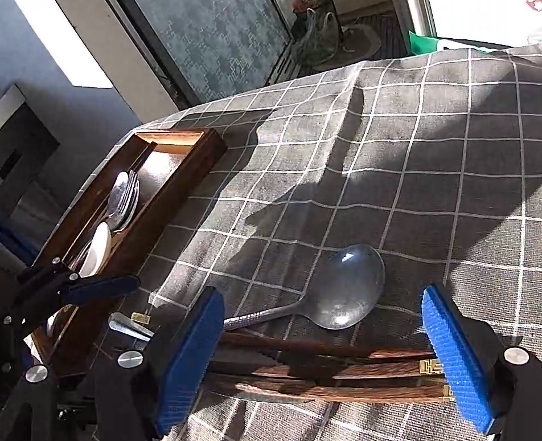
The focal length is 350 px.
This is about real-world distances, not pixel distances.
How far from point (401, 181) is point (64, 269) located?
9.80 inches

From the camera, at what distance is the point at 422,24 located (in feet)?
2.057

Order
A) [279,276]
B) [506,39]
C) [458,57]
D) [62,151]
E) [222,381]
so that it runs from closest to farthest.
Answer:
[222,381], [279,276], [458,57], [506,39], [62,151]

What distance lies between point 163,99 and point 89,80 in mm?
209

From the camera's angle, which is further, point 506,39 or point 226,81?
point 226,81

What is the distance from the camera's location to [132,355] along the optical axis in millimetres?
82

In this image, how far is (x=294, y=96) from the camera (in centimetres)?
35.4

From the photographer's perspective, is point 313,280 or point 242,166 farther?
point 242,166

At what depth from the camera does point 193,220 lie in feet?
0.975

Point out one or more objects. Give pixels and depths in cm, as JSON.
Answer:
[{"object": "metal spoon", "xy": [348, 292], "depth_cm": 17.1}, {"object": "wooden tray", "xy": [204, 152], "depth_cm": 32.6}]

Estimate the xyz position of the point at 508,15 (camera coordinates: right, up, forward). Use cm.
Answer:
(49.7, 44.1, 52.4)

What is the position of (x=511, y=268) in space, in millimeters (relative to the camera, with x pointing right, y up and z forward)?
(120, -27, 146)

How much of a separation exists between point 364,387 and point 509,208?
127 millimetres

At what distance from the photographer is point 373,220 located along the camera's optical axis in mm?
209

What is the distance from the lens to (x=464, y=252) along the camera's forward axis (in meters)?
0.166

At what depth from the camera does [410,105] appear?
25.5cm

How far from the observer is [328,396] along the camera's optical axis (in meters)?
0.152

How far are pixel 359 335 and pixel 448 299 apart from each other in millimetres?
81
